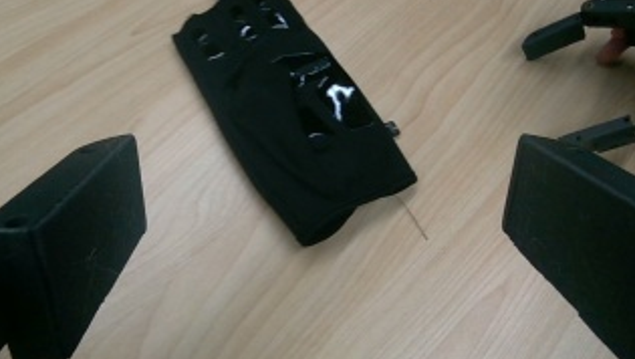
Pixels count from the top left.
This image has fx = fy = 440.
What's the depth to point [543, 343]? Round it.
25cm
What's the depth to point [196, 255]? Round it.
25cm
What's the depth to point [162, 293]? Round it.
24cm
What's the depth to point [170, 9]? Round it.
32cm
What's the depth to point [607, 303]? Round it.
8cm
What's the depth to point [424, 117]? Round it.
31cm
